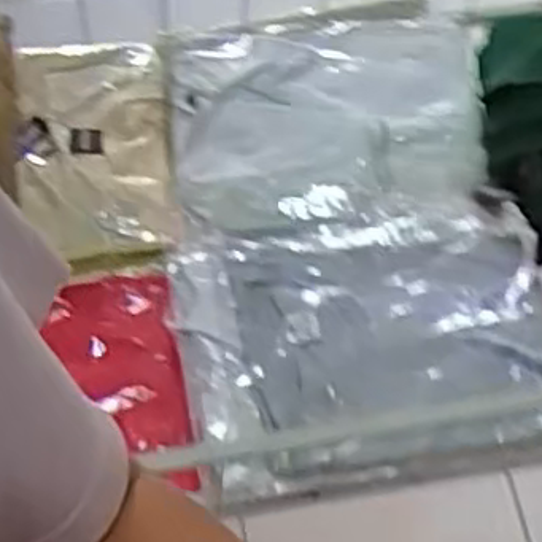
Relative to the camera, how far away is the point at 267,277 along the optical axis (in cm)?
111.8

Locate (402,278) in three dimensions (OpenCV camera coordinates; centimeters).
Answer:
(14.2, 0.8, 112.2)

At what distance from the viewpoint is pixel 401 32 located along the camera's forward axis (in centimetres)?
127.5

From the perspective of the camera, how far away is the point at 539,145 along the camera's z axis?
3.808 ft

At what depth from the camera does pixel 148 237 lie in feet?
3.733

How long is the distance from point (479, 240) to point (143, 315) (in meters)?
0.387

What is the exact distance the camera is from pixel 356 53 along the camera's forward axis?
1257mm

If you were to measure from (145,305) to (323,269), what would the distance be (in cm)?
19.7

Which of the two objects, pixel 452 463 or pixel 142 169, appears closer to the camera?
pixel 452 463

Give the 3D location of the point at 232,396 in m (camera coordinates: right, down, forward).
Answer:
(-0.039, 0.126, 1.058)

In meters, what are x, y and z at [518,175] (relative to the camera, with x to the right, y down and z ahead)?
(0.279, -0.108, 1.168)

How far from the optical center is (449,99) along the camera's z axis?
4.097 ft

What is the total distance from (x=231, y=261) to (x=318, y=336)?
12.8 centimetres

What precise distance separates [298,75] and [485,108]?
0.228 meters

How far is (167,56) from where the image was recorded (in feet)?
4.071

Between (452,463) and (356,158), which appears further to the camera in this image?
(356,158)

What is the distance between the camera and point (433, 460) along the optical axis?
1038 millimetres

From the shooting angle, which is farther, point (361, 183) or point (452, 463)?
point (361, 183)

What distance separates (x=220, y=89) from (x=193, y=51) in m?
0.058

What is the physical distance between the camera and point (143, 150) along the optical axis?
118.8 cm

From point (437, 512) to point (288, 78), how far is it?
0.630 metres
